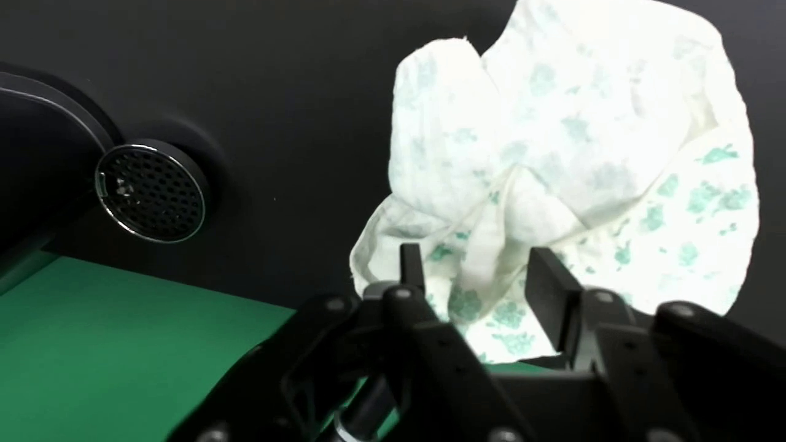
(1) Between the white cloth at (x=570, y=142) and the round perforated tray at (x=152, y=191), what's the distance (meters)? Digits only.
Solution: 0.323
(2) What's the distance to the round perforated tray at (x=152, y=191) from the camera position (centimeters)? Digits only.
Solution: 36.3
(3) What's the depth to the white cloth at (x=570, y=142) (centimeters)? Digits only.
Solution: 17.7
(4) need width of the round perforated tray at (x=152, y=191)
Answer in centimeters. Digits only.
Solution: 8.9
